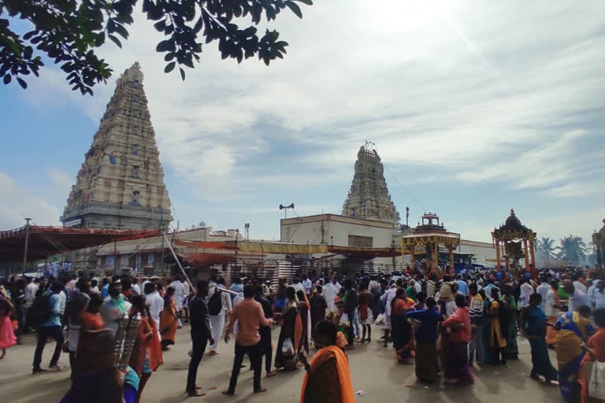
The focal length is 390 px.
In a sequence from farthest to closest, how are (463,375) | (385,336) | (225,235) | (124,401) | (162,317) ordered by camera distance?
(225,235)
(385,336)
(162,317)
(463,375)
(124,401)

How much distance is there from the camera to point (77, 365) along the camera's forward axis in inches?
115

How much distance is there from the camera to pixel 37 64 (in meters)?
4.41

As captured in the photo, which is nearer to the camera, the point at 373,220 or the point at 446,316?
the point at 446,316

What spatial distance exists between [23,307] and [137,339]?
8.46m

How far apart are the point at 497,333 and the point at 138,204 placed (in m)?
37.2

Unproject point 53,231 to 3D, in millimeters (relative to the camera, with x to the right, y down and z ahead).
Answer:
(-9072, 1107, 14211)

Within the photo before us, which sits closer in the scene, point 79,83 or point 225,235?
point 79,83

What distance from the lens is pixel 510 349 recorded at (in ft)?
26.6

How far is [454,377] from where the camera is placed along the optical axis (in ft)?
21.0

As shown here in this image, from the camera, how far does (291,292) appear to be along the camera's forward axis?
7105 millimetres

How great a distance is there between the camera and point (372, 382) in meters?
6.58

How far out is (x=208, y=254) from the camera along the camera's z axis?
18219 mm

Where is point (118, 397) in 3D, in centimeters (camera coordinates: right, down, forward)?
(-126, 134, 266)

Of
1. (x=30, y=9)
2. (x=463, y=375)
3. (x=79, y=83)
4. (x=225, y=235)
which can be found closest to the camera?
(x=30, y=9)

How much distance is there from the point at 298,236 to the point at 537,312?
94.6ft

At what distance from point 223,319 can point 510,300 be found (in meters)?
6.11

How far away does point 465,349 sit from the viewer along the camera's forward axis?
6.48 meters

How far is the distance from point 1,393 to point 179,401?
2.73 m

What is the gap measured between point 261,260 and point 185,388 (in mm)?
14423

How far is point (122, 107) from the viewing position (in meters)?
40.0

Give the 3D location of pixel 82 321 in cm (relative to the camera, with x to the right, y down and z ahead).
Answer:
(-215, 118, 381)

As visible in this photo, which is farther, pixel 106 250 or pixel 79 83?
pixel 106 250
